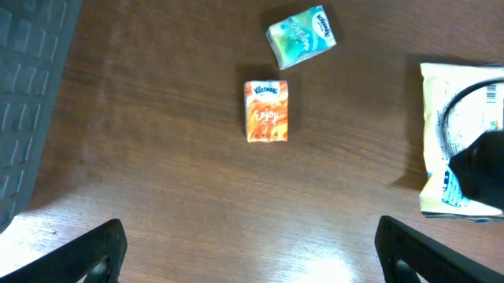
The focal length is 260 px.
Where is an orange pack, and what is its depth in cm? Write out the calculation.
Pixel: (266, 93)
Endpoints: (266, 81), (266, 141)
Apparent span = 141 − 81 = 60 px
Physical span ≈ 7.3 cm
Depth = focal length × physical span / apparent span = 260 × 7.3 / 60 = 31.6 cm
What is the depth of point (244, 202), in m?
0.347
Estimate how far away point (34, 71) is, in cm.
25.6
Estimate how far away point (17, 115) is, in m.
0.248
